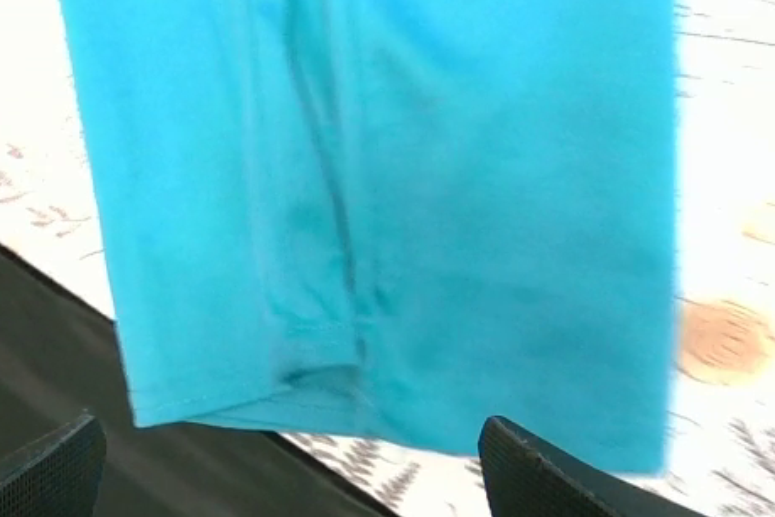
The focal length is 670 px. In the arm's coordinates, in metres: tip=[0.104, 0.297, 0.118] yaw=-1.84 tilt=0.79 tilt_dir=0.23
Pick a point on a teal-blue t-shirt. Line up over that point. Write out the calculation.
Teal-blue t-shirt: at (384, 154)
Going straight down, the gripper lands at: (416, 351)
Offset right in the image ≈ -0.011 m
Offset up in the image ≈ 0.067 m
Image right, in the arm's axes = (cos(yaw), sin(yaw)) = (cos(-1.84), sin(-1.84)) = (-0.266, -0.964)
Image up, in the arm's axes = (-sin(yaw), cos(yaw)) = (0.964, -0.266)
Move = offset right * image right + offset up * image up = -0.011 * (-0.266, -0.964) + 0.067 * (0.964, -0.266) = (0.068, -0.007) m
New position = tip + move = (0.104, 0.297) + (0.068, -0.007) = (0.172, 0.290) m
Length of the move = sqrt(0.068^2 + (-0.007)^2) = 0.068 m
Lined up before the move (within 0.02 m)? 0.068 >= 0.02, so no
